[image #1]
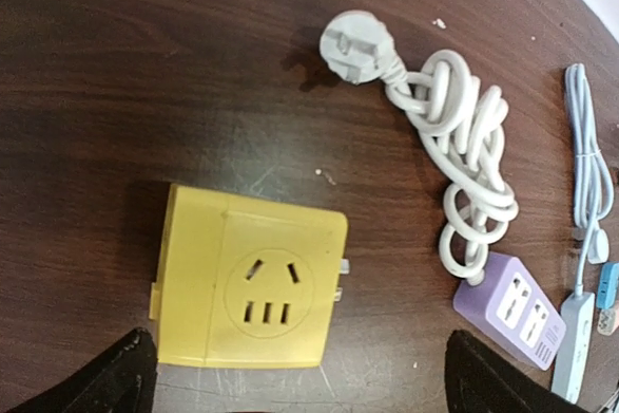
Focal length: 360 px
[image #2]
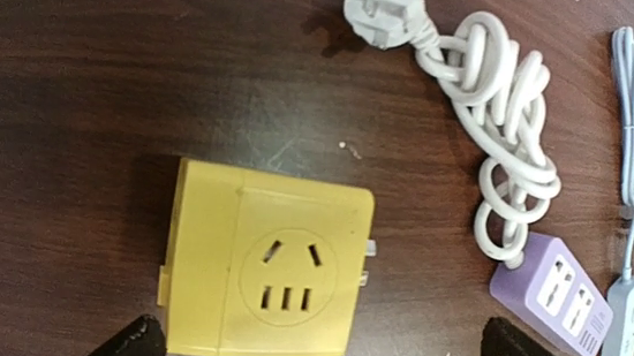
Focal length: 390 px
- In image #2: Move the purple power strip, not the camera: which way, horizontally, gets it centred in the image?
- left
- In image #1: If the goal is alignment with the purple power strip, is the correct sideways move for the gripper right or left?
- right
